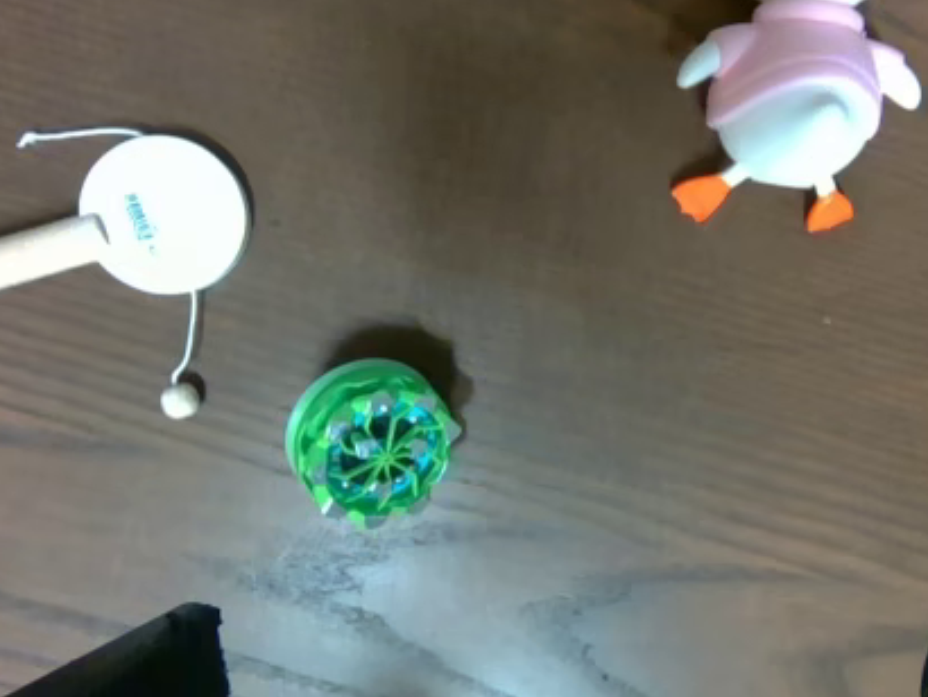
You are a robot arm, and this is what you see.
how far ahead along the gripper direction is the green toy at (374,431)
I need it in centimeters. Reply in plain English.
Projected onto the approach axis, the distance from the fingertips to the green toy at (374,431) comes to 12.8 centimeters.

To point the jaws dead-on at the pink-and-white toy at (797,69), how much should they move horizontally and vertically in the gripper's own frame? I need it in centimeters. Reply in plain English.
The in-plane displacement from the gripper axis to the pink-and-white toy at (797,69) amounts to 6.9 centimeters to the right and 6.1 centimeters up.

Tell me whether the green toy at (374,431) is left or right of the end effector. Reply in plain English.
The green toy at (374,431) is positioned to the gripper's left.

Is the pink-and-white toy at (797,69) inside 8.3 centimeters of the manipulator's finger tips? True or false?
false

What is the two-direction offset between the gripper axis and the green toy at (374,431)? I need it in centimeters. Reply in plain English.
The in-plane displacement from the gripper axis to the green toy at (374,431) amounts to 5.9 centimeters to the left and 4.1 centimeters down.

